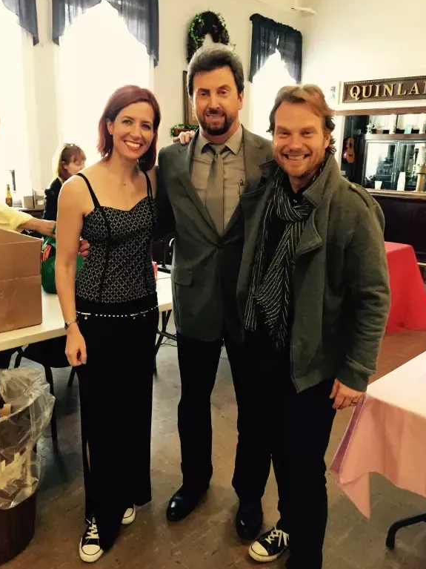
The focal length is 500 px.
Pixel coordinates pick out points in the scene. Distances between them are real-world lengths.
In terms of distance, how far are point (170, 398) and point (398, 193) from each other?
15.7 feet

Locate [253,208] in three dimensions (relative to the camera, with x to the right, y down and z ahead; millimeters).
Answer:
(118, -225, 1469)

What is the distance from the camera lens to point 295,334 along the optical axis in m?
1.30

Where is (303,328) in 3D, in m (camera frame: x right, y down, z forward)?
(0.23, 0.11, 1.29)

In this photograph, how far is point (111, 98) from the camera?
4.90 ft

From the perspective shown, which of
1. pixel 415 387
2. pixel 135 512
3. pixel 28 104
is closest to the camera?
pixel 415 387

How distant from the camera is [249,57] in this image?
22.1 ft

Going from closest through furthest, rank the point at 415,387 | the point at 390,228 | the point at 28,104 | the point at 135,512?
the point at 415,387 → the point at 135,512 → the point at 28,104 → the point at 390,228

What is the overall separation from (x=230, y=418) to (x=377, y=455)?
132 cm

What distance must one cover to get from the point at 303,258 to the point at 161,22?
17.2 feet

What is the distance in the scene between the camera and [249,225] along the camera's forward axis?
146cm

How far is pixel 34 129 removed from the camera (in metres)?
4.69

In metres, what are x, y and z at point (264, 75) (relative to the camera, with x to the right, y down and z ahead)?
(0.74, -2.96, 7.07)

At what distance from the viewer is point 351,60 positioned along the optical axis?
7071 mm

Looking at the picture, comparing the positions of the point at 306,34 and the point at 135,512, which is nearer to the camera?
the point at 135,512

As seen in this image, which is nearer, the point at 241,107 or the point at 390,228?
the point at 241,107

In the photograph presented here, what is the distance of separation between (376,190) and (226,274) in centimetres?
568

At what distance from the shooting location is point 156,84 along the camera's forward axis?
5.71m

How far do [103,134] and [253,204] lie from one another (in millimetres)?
513

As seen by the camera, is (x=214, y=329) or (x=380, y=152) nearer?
(x=214, y=329)

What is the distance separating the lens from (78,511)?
1.96m

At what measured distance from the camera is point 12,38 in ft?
14.4

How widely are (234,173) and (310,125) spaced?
40 cm
